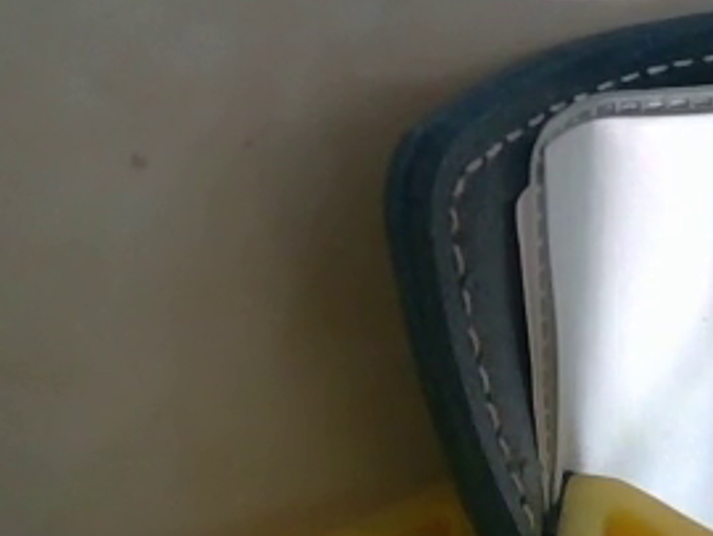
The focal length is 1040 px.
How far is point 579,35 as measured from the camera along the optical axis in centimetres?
7.8

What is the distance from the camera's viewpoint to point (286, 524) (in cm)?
9.0

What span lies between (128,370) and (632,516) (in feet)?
0.133

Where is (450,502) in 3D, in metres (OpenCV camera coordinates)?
(0.008, 0.019, 0.088)

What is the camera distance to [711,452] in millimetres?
103

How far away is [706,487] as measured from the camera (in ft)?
0.346

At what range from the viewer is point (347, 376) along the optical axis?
0.085 m

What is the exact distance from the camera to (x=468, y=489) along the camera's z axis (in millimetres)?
81

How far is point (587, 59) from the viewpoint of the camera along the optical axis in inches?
3.05

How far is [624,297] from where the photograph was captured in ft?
0.291

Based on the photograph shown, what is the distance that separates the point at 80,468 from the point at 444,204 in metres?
0.032

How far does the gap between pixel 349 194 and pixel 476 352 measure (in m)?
0.015

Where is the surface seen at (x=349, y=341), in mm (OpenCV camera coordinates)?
(0, 6, 83)

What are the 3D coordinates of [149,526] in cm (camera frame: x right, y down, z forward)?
(-1.5, 1.9, 8.4)

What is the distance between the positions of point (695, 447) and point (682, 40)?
43 millimetres

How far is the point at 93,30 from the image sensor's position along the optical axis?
6.3 cm
